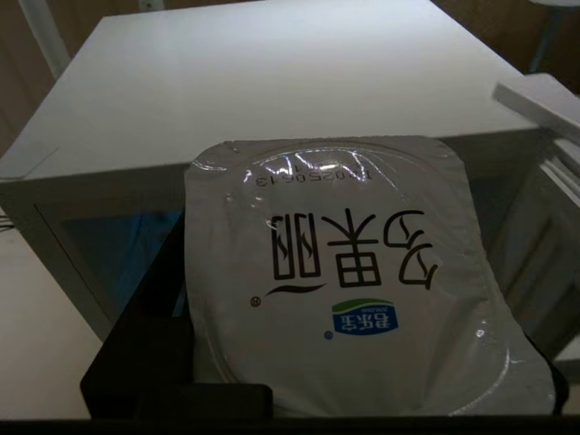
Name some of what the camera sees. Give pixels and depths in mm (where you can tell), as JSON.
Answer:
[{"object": "cup", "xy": [350, 266]}, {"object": "mini fridge", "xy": [253, 84], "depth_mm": 304}]

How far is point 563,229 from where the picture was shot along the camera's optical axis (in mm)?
227

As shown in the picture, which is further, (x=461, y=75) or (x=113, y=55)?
(x=113, y=55)

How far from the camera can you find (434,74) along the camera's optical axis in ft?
0.99

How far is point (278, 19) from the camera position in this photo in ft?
1.35

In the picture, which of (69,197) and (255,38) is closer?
(69,197)

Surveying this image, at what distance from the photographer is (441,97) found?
0.905 ft

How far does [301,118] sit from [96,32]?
29.4cm

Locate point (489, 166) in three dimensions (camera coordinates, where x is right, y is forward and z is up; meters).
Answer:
(0.128, 0.260, 0.033)

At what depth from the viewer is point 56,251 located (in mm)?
271

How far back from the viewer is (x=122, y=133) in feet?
0.85

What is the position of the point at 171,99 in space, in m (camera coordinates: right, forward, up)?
(-0.090, 0.291, 0.089)

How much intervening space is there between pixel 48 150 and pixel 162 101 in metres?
0.09

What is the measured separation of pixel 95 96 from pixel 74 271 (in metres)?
0.14

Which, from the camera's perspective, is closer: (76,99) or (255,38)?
(76,99)

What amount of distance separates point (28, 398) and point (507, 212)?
0.70 meters

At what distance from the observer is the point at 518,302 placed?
284 mm

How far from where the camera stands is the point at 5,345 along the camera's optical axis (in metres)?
0.65
